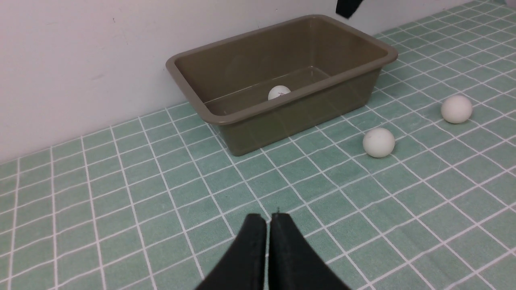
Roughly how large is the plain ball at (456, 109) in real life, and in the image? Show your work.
Real size ≈ 4.0 cm
Edge pixels: (456, 95), (456, 123)
Apparent size = 123 - 95 = 28 px
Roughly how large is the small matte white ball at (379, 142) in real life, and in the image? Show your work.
Real size ≈ 4.0 cm
Edge pixels: (363, 142), (394, 142)
Apparent size = 394 - 363 = 31 px
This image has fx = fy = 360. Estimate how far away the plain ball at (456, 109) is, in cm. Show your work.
Distance from the camera = focal length · real size / apparent size = 360 · 4.0 / 28 = 51.4 cm
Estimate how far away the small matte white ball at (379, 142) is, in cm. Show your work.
Distance from the camera = focal length · real size / apparent size = 360 · 4.0 / 31 = 46.5 cm
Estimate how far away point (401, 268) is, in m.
0.371
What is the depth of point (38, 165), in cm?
56.8
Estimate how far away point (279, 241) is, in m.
0.095
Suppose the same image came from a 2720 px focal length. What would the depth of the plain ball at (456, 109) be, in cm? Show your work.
Distance from the camera = focal length · real size / apparent size = 2720 · 4.0 / 28 = 388.6 cm
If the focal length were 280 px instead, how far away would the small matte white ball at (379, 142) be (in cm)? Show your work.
Distance from the camera = focal length · real size / apparent size = 280 · 4.0 / 31 = 36.1 cm
